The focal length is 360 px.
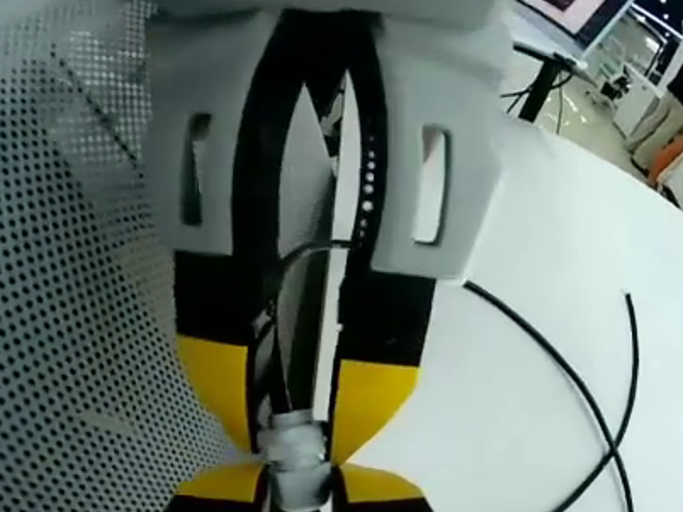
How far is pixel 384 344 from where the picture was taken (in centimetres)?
8.3

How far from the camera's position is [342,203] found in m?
0.309

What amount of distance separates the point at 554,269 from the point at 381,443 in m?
0.249

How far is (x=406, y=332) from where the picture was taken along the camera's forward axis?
3.22 inches

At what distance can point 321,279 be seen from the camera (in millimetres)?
268

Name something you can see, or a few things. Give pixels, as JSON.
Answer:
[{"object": "small pale cable gland", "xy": [293, 463]}, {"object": "thin black cable", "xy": [274, 342]}]

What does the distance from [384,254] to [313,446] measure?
5.9 centimetres

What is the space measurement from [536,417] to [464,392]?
0.068m

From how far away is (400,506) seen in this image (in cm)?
7.3

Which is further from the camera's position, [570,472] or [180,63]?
[570,472]

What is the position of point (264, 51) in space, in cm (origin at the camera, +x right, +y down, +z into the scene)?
(-1.5, -4.5, 6.8)

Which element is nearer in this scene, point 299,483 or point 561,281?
point 299,483

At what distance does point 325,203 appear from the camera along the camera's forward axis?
312 millimetres

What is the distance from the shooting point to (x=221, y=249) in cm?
8.0

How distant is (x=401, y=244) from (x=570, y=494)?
272mm

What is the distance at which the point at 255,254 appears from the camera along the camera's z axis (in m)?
0.085

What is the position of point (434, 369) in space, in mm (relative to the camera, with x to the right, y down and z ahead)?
(65, 77, 234)

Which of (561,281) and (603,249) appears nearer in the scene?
(561,281)
